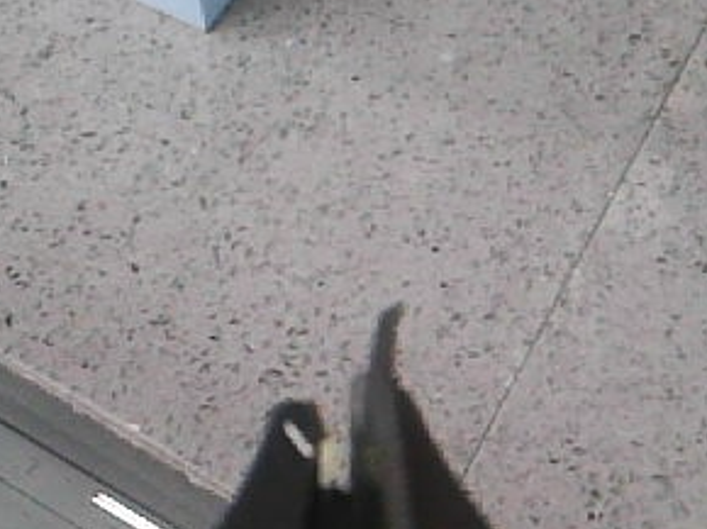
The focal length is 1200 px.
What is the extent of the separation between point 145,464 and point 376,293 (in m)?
0.075

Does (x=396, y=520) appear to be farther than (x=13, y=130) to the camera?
No

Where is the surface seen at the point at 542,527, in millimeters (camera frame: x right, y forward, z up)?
(45, 294, -62)

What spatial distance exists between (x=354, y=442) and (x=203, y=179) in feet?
0.778

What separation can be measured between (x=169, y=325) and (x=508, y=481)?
0.095 meters

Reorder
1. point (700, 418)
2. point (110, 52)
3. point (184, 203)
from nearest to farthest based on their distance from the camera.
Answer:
point (700, 418)
point (184, 203)
point (110, 52)

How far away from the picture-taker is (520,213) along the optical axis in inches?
13.00

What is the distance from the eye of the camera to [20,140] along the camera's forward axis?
1.113 ft

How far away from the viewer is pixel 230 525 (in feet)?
0.297

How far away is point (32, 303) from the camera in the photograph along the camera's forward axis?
1.043 feet

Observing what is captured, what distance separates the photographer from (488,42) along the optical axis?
1.163 ft

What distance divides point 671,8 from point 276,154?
0.128m

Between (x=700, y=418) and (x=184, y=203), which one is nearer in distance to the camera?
(x=700, y=418)

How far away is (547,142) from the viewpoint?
0.340 metres

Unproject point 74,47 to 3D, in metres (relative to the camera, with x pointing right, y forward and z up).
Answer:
(-0.084, 0.354, 0.065)

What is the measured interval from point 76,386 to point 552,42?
168 mm

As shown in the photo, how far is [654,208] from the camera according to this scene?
33.1 centimetres

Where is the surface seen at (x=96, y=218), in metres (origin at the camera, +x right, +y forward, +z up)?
(-0.071, 0.329, 0.013)

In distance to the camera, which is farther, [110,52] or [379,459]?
[110,52]

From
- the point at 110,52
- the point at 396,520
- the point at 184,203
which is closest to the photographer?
the point at 396,520

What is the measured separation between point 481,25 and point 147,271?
0.409 ft

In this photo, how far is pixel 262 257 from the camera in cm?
32.4

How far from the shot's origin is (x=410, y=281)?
1.053 feet
